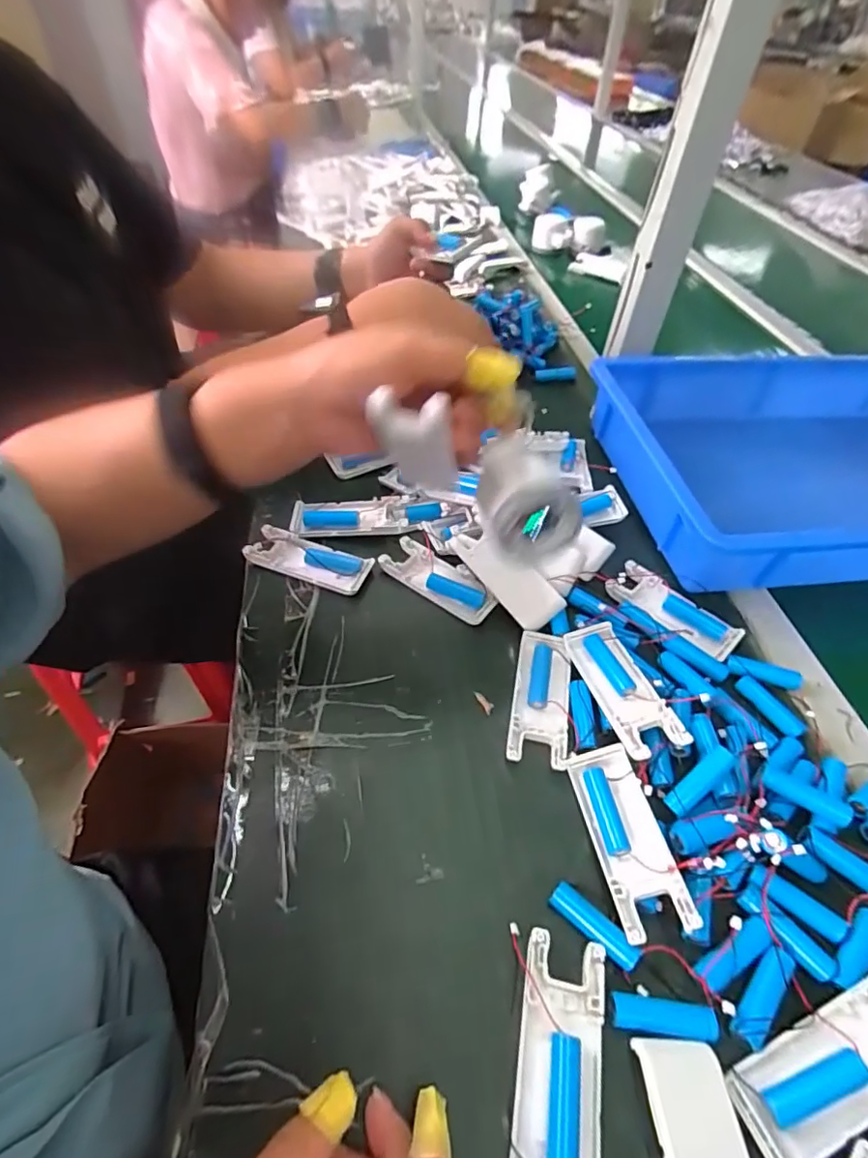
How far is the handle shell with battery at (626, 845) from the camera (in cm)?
32.0
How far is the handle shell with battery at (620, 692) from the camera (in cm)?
38.3
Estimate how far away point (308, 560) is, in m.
0.46
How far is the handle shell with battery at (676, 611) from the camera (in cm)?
44.5
